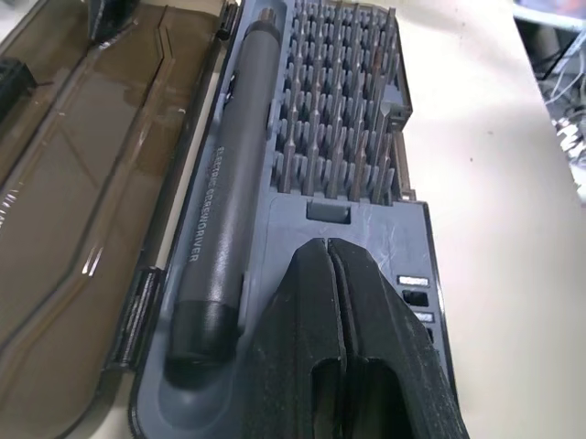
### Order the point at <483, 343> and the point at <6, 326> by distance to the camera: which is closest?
point at <6, 326>

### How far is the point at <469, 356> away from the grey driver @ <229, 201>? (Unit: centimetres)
8.9

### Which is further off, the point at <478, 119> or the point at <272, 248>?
point at <478, 119>

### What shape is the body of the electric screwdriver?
A long cylinder

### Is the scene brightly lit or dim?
The scene is brightly lit, with the pale surface on the right looking almost washed out.

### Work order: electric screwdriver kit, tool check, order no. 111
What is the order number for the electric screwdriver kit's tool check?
The order number is 111.

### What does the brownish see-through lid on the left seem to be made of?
It seems to be made of tinted, translucent plastic.

